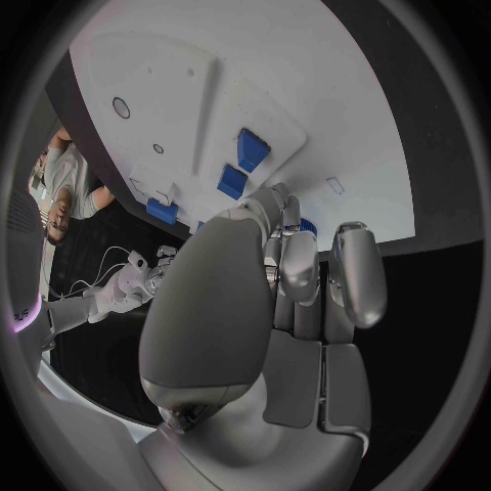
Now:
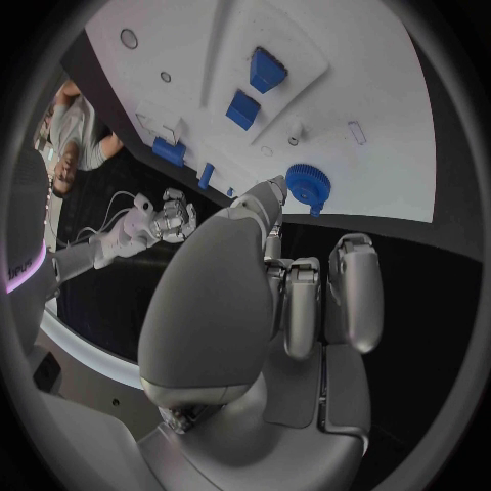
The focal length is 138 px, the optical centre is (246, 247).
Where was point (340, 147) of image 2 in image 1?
[321, 200]
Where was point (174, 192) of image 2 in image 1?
[168, 249]
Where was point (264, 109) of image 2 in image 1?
[251, 179]
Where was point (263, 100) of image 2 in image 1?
[250, 173]
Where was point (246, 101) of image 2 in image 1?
[234, 175]
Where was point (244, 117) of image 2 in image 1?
[234, 190]
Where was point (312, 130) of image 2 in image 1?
[295, 191]
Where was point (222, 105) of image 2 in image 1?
[212, 176]
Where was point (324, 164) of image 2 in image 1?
[309, 214]
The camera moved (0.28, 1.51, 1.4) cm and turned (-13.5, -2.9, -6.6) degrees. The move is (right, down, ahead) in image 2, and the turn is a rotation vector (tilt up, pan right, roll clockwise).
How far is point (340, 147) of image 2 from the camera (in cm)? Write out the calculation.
Same point in image 1: (321, 200)
Lens distortion: too large to triangulate
Depth by eye ≈ 9.3 cm
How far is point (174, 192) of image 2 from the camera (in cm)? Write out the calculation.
Same point in image 1: (168, 249)
Lens distortion: too large to triangulate
Depth by eye ≈ 32.0 cm
